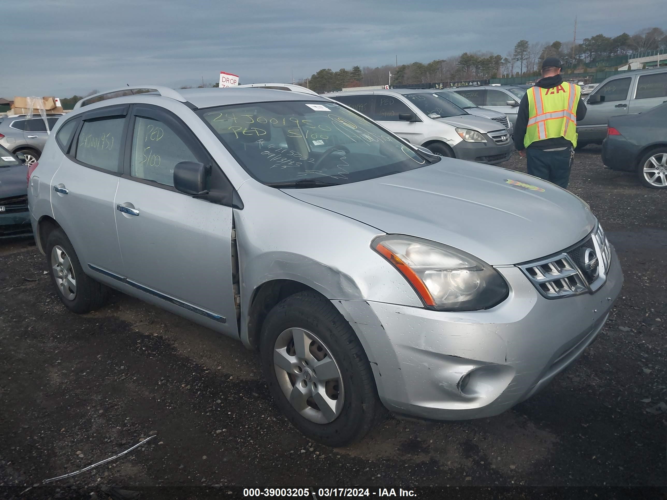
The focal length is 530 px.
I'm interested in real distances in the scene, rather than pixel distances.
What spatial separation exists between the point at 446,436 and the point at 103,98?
11.9ft

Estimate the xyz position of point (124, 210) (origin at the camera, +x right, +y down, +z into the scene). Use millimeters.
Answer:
(-1393, -265, 3506)

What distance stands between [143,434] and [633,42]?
277 feet

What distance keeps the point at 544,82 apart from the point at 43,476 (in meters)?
5.33

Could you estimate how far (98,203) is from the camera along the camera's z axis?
375 cm

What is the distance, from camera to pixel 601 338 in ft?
12.0

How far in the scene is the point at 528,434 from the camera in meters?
2.72

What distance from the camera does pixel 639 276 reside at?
4.72 meters

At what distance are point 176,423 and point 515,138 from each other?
4423 millimetres

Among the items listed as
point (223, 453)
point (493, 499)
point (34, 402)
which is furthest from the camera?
point (34, 402)

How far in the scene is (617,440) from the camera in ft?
8.58

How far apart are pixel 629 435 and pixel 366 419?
1.36 m

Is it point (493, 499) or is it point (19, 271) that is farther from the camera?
point (19, 271)

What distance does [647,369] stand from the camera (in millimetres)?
3223

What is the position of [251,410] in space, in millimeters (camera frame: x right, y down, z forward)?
(-484, 944, 3090)

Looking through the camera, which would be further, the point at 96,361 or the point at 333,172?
the point at 96,361

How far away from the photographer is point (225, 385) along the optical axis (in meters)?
3.37

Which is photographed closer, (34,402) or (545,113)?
(34,402)

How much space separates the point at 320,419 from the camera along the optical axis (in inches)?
104

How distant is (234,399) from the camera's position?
321cm

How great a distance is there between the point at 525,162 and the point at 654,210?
18.0ft

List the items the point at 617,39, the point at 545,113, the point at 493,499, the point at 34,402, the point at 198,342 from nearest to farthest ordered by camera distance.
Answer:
the point at 493,499, the point at 34,402, the point at 198,342, the point at 545,113, the point at 617,39

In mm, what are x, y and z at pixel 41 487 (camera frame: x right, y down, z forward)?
(-1417, 1154, 2551)
